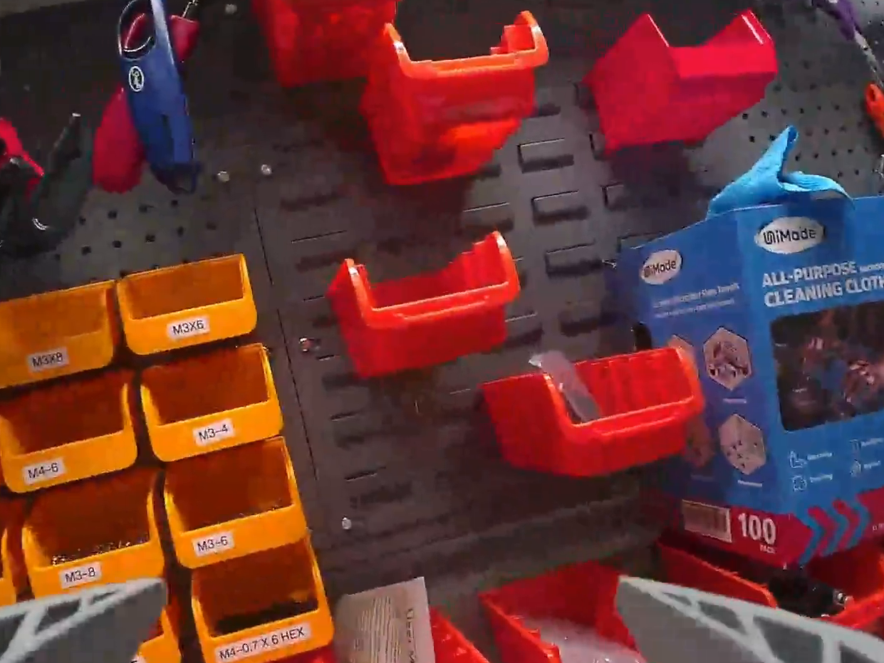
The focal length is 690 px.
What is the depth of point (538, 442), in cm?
49.3
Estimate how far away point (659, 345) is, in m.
0.53
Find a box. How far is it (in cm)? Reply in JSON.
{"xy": [803, 304], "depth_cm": 42.9}
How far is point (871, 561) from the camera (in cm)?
45.4
